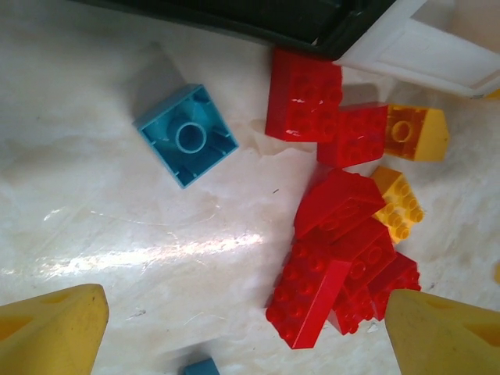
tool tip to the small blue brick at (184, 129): 7.6 centimeters
